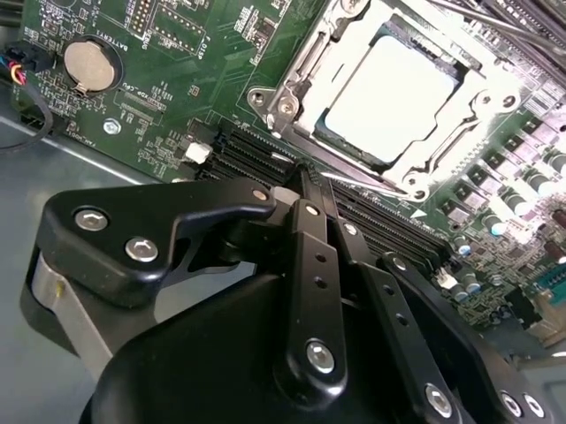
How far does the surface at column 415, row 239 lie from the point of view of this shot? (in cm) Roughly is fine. around 19 cm
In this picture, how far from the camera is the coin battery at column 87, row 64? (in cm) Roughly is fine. around 14 cm
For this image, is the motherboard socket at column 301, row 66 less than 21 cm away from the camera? yes
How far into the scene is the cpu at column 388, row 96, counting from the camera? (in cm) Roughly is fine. around 14 cm
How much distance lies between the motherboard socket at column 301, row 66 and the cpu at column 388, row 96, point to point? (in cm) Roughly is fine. around 4 cm
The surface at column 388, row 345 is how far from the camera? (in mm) around 76 mm
